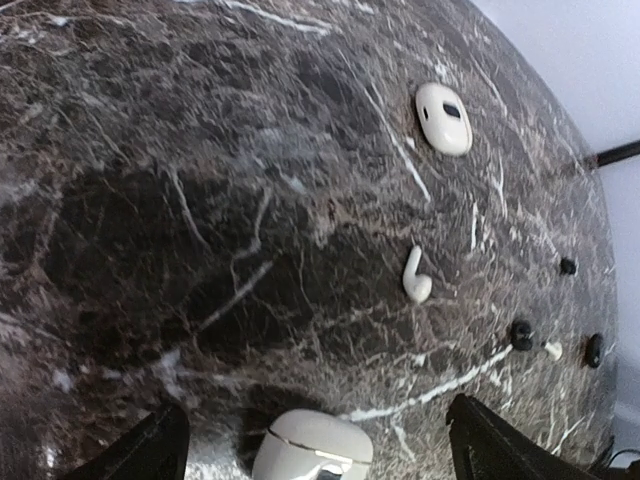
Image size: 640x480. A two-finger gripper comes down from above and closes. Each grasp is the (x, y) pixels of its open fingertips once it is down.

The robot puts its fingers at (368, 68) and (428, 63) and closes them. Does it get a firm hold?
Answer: No

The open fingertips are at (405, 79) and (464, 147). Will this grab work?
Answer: Yes

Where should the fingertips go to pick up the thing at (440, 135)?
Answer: [[408, 77], [461, 170]]

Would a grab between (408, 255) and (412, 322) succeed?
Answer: No

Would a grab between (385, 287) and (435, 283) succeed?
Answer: Yes

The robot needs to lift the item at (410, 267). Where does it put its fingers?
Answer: [[378, 293], [439, 266]]

